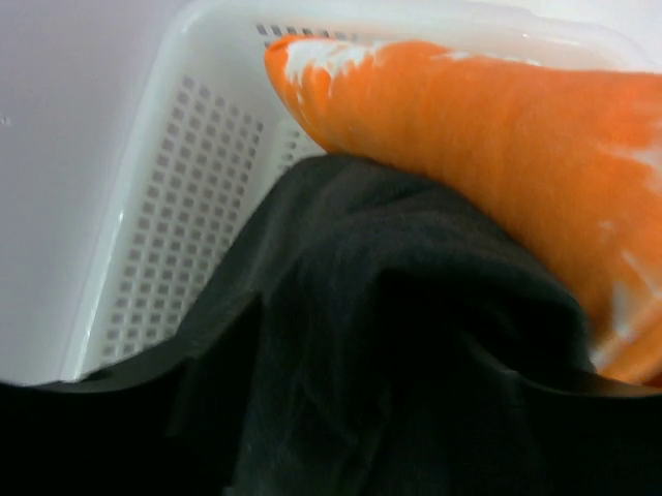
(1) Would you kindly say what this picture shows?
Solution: It shows a close-up of dark fabric and a shiny orange and white item at a white perforated basket, with black gripper parts at the bottom edge.
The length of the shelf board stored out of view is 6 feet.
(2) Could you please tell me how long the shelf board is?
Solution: It is 6 feet long.
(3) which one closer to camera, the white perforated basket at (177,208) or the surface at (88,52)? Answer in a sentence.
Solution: The white perforated basket at (177,208) and the surface at (88,52) differ in depth, and the closer of them is the surface at (88,52).
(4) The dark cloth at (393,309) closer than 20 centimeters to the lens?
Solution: Yep.
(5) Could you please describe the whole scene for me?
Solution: A white plastic basket with small square holes in its side sits on a pale surface. A dark piece of fabric is bunched up in front of it, and a shiny orange item with white patches lies beside the fabric. Black shapes that are probably the gripper's fingers show along the bottom edge.
